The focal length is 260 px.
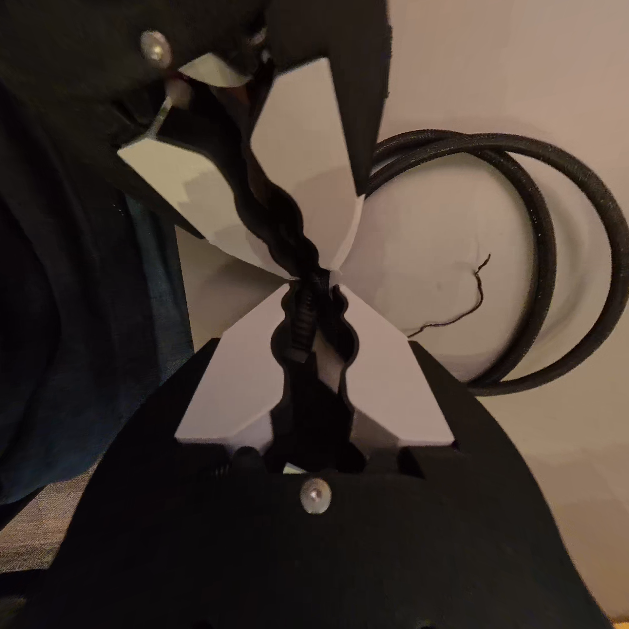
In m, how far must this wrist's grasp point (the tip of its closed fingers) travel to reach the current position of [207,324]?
0.068

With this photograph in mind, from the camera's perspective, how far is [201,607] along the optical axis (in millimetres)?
38

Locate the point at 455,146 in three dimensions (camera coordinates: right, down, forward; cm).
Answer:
(7.2, -8.6, 13.5)

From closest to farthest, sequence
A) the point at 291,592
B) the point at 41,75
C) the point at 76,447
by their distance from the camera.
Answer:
1. the point at 291,592
2. the point at 41,75
3. the point at 76,447

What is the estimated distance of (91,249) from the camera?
0.161 m

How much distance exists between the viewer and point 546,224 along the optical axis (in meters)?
0.142

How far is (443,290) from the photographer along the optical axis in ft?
0.506

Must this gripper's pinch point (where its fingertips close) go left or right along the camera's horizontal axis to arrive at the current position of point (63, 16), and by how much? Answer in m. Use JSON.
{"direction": "left", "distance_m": 0.049}

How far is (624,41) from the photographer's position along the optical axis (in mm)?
137

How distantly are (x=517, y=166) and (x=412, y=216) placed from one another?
0.057m

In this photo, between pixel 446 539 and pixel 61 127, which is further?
pixel 61 127

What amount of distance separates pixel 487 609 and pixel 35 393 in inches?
8.93

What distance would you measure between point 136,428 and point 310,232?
0.277ft

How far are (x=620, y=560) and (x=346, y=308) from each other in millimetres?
258

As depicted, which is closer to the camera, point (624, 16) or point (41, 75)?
point (41, 75)

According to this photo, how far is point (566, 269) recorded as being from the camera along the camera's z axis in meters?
0.152

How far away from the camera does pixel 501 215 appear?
14.9 centimetres

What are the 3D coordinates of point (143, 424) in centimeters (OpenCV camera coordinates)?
(-4.3, 2.7, 6.6)

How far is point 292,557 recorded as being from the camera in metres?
0.042

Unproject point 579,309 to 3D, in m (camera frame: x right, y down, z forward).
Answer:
(0.156, -0.003, 0.155)

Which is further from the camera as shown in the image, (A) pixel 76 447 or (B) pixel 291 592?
(A) pixel 76 447

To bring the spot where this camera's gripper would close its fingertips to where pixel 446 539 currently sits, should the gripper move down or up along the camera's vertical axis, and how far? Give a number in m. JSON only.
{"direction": "down", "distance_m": 0.053}

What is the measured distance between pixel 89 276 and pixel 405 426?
193mm

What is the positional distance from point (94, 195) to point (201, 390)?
0.161 m

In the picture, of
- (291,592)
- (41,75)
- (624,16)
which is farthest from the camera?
(624,16)

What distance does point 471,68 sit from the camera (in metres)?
0.139

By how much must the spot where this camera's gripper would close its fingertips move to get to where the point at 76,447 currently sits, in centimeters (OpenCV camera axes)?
(-17.3, 11.2, 3.9)
